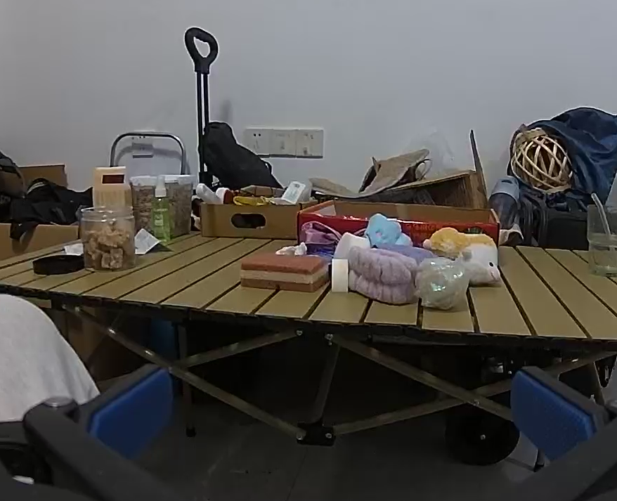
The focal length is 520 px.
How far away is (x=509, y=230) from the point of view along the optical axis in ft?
3.405

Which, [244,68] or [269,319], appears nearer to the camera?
[269,319]

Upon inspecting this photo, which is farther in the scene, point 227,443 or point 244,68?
point 244,68

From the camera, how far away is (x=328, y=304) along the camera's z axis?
23.46 inches

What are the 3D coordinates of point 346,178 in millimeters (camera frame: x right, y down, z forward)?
(117, -221, 1608)

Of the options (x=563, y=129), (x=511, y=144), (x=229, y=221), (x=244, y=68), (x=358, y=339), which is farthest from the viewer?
(x=244, y=68)

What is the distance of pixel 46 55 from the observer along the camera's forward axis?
1.748 metres

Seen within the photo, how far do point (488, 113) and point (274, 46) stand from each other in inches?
27.62

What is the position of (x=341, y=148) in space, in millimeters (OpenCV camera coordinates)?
(101, -314, 1595)

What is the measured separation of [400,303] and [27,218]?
3.416 feet

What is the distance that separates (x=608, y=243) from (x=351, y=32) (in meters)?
1.106

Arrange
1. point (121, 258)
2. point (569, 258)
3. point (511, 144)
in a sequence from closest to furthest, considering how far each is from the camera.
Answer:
point (121, 258) < point (569, 258) < point (511, 144)

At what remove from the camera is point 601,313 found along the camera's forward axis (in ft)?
1.799

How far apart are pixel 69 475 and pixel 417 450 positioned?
119.7 centimetres

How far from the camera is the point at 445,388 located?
0.595m

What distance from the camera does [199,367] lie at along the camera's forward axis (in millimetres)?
703

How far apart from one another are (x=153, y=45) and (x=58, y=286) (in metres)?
1.281

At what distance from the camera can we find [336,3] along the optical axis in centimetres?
152.0

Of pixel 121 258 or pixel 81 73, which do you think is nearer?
pixel 121 258

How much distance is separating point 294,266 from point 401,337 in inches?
7.53

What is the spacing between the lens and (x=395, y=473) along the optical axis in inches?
41.73

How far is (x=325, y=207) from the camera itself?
101.0 centimetres

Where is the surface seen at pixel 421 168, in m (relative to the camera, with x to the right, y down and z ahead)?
(0.309, -0.223, 1.398)
